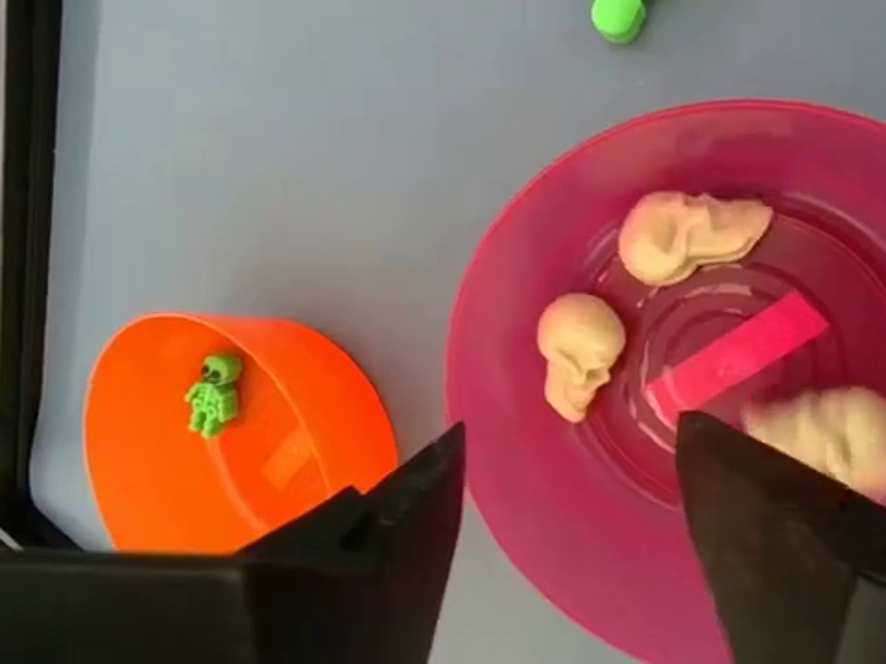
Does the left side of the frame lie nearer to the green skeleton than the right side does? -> yes
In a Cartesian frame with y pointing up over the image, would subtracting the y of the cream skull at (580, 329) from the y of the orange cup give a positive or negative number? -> negative
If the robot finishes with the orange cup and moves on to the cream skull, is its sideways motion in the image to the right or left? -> right
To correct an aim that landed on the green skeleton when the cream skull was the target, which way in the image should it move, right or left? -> right
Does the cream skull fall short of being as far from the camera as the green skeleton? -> yes
